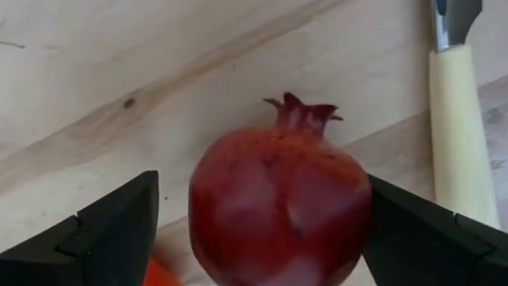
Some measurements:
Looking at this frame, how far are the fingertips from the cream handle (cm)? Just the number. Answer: 6.5
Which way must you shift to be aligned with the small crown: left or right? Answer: right
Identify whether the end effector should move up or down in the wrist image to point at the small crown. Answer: up
